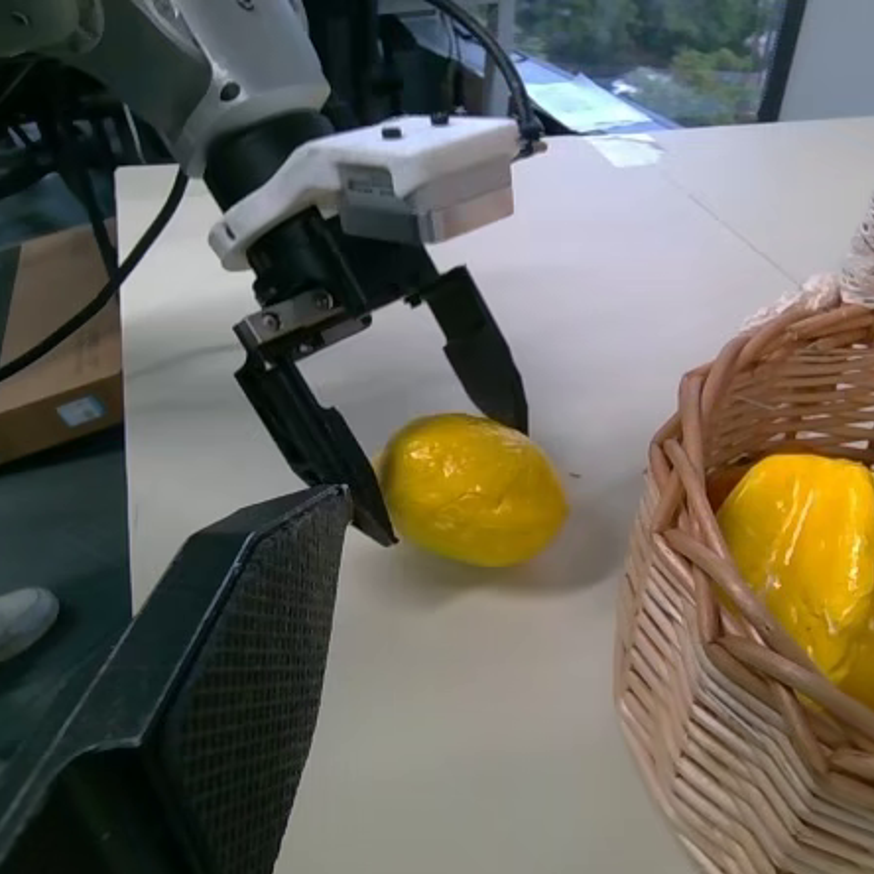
the yellow lemon near 471,491 breadth (centimetres) ... 6.7
estimated depth of the yellow lemon near 471,491 (centimetres) ... 26.0
